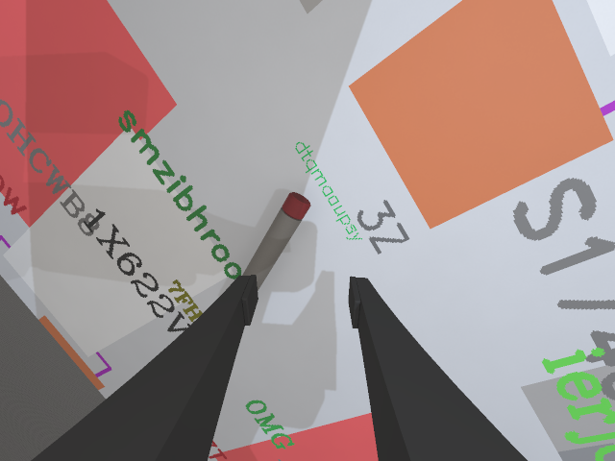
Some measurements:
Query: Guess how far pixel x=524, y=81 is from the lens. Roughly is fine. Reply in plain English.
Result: The distance from the camera to pixel x=524, y=81 comes out to 11 centimeters.
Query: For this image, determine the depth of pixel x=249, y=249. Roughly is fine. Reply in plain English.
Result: In camera coordinates, pixel x=249, y=249 has a depth of 16 centimeters.
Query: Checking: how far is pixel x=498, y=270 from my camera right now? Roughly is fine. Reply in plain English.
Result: Along the camera's viewing axis, pixel x=498, y=270 is 13 centimeters out.
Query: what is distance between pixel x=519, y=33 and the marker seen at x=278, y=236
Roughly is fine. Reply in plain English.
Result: The real-world distance between pixel x=519, y=33 and the marker seen at x=278, y=236 is approximately 13 centimeters.
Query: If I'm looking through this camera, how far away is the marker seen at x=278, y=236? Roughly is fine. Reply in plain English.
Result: The marker seen at x=278, y=236 lies at roughly 14 centimeters from the camera.
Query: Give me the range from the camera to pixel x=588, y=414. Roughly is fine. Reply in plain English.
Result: Pixel x=588, y=414 appears at a camera distance of 15 centimeters.
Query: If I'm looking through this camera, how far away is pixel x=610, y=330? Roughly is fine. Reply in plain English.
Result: Relative to the camera, pixel x=610, y=330 sits at a depth of 13 centimeters.
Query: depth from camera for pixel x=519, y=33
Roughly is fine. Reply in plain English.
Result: The distance from the camera to pixel x=519, y=33 comes out to 11 centimeters.
